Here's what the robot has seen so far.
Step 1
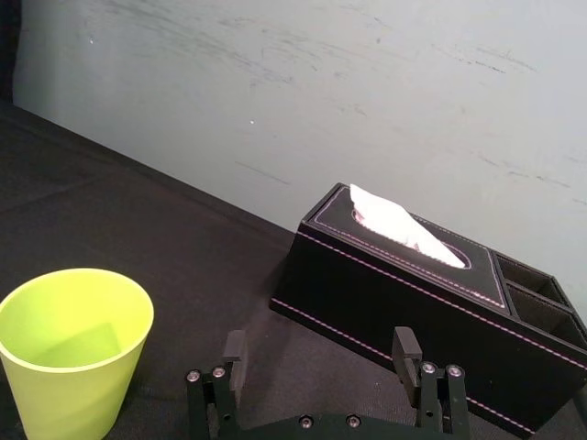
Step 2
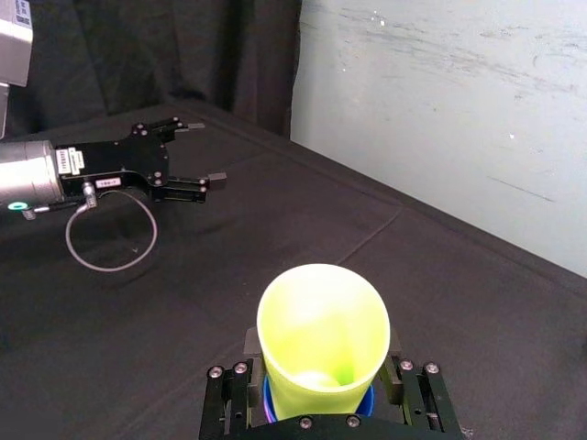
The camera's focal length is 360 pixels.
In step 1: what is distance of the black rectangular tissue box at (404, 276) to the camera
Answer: Roughly 0.274 metres.
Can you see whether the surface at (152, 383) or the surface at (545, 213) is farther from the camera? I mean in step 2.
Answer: The surface at (545, 213), by depth.
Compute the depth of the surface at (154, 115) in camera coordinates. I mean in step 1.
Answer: About 0.770 metres from the camera.
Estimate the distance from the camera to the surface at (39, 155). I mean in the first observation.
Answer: Maybe 0.435 metres.
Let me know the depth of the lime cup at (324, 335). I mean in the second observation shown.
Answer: About 0.191 metres from the camera.
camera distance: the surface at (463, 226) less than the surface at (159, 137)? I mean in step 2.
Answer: No.
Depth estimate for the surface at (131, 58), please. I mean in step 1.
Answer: 0.740 metres or so.
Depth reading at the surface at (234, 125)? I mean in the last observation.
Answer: 0.733 metres.
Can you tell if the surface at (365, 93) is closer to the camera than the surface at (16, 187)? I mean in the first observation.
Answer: No.
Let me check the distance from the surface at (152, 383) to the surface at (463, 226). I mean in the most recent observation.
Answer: It's about 0.422 metres.
